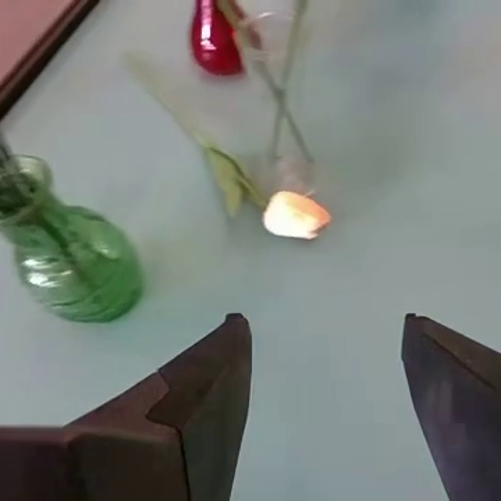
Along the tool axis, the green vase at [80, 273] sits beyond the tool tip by 170 mm.
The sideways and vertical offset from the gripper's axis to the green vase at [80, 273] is 145 mm to the left and 54 mm down.
